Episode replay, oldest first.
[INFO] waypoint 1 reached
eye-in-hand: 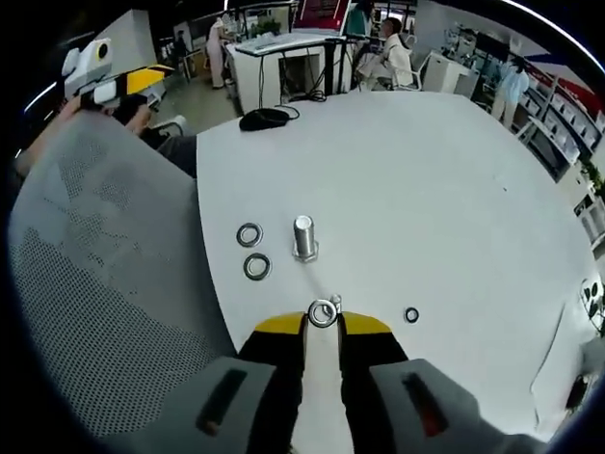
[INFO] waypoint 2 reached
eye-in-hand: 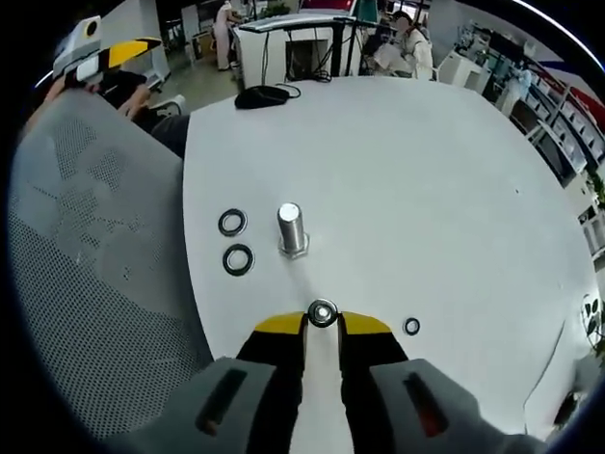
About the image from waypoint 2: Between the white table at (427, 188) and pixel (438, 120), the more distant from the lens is pixel (438, 120).
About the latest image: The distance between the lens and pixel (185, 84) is 94.6 in.
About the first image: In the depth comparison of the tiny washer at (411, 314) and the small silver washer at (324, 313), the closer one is the small silver washer.
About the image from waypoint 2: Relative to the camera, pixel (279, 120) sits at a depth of 12.8 in.
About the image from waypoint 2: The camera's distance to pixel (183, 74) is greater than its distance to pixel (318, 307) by 105.0 in.
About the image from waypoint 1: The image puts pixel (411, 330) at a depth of 7.3 in.
